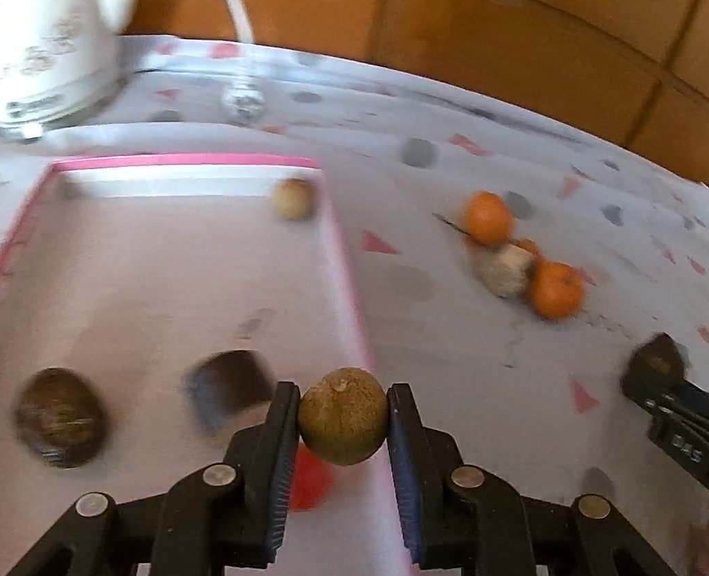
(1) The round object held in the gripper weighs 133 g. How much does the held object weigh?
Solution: The held object weighs 133 g.
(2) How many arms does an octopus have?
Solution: An octopus has eight arms.
(3) What's the depth to the spot @ 229,390? Spell it out.
Solution: fifteen centimetres
(4) Is the distance from the camera to the tray @ 344,279 smaller than the distance from the camera to the small pale fruit @ 293,198? Yes or no?
Solution: yes
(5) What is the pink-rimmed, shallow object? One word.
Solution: Tray
(6) i need the depth for the small brown fruit @ 342,425
Spell it out.
Solution: ten centimetres
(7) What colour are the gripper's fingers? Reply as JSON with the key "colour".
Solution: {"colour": "black"}
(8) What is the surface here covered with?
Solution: It is covered with a pale cloth patterned with grey dots and reddish triangles.
